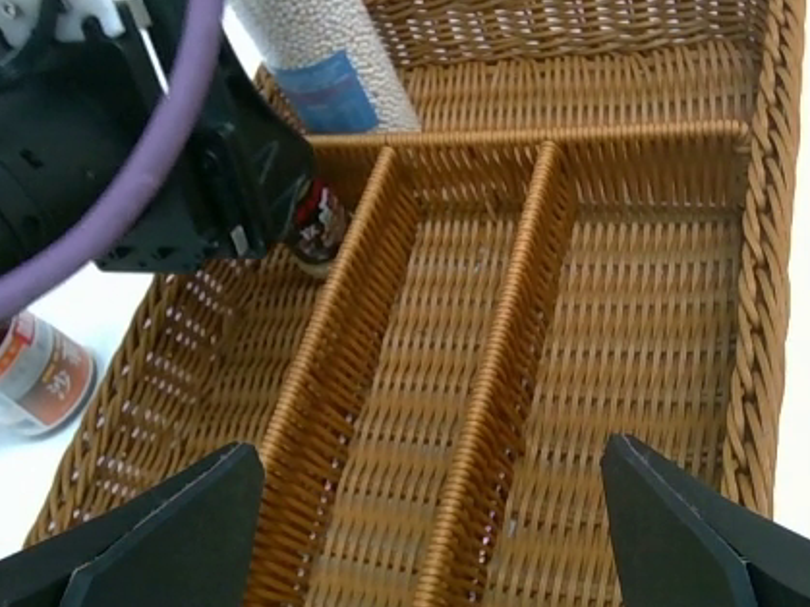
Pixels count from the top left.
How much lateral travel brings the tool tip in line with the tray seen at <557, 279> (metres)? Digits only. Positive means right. 0.055
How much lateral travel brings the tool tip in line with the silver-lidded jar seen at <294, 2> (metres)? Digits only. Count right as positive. -0.066
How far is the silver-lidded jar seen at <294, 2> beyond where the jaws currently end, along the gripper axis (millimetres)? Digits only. 263
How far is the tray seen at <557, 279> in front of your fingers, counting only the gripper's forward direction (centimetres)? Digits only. 18.0
